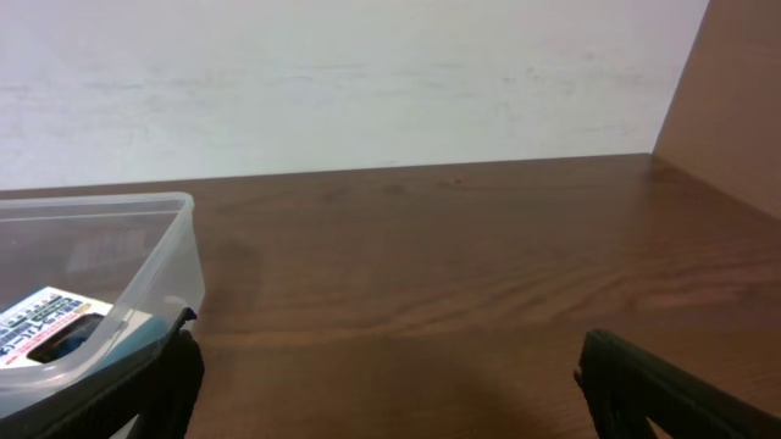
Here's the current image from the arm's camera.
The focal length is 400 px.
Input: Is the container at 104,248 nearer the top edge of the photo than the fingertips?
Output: yes
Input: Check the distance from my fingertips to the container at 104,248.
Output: 37.2 centimetres
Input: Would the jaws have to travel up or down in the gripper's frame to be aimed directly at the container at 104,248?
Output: down
